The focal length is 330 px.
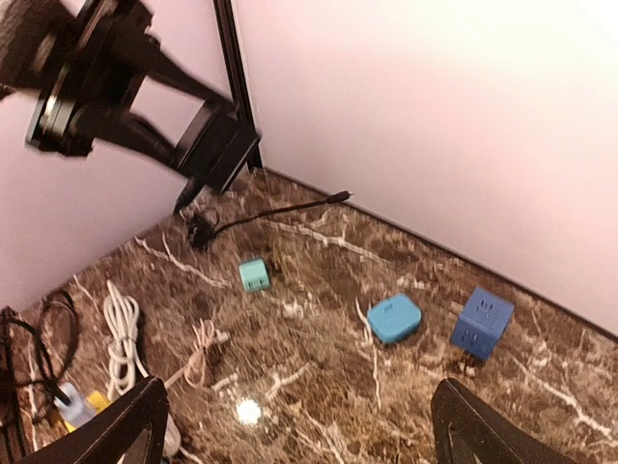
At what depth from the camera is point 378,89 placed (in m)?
0.494

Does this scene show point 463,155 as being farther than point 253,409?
Yes

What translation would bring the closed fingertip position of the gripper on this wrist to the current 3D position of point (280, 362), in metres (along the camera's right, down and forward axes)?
(-0.025, 0.115, 0.311)

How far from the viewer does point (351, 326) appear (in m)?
0.436

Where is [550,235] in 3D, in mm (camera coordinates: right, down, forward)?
(364, 3, 386)

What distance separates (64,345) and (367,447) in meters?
0.498

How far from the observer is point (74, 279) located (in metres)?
0.576

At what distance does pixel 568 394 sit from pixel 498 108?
38.6 centimetres

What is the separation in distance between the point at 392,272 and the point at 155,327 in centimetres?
38.0

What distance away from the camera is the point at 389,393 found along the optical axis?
0.351 meters

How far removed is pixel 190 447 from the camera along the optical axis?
320 millimetres

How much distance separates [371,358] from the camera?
39.4cm

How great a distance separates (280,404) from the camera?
0.359 m

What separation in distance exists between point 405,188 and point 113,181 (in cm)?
59.3

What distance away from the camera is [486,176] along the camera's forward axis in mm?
430

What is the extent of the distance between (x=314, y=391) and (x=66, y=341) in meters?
0.428

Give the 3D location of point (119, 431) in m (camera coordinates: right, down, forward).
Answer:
(-0.044, 0.049, 0.063)

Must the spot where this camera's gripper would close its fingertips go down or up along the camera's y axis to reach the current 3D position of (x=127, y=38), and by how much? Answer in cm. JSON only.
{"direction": "up", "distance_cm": 14.7}

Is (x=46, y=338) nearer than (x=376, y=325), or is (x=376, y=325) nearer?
(x=376, y=325)

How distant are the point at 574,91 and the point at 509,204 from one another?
194 mm

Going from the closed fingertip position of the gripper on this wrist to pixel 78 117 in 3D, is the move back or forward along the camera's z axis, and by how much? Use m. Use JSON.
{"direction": "forward", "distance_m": 0.038}

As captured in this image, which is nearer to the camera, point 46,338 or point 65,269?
point 46,338

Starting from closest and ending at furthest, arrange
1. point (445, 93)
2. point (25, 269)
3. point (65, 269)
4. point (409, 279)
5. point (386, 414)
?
point (386, 414) → point (445, 93) → point (409, 279) → point (25, 269) → point (65, 269)

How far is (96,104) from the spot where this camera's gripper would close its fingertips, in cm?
16.6

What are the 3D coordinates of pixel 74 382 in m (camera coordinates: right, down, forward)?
(-0.343, 0.227, 0.389)

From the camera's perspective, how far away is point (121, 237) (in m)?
0.691

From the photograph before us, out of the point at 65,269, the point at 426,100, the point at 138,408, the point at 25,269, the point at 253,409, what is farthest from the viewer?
the point at 65,269
